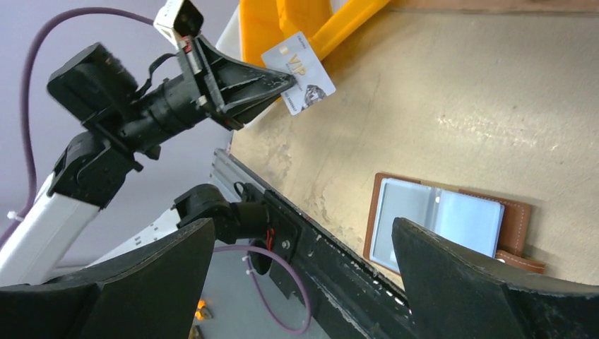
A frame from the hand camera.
What's the distance between the point at (x=328, y=111) and the point at (x=399, y=51)? Answer in inches. Roughly is fine. Number only. -> 5
Does the point at (x=47, y=138) sit beyond the 10 inches mark from the camera? (Y/N) -> Y
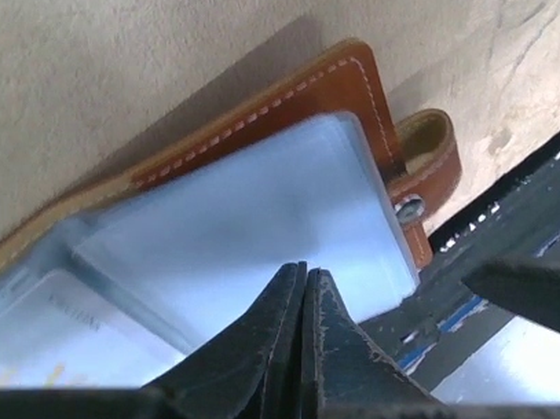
What's the distance between the point at (x=156, y=120) and the point at (x=329, y=33)? Answer in inches. Roughly is fine. Number only. -> 2
Does the point at (x=156, y=120) sit beyond the 10 inches mark from the camera? (Y/N) -> N
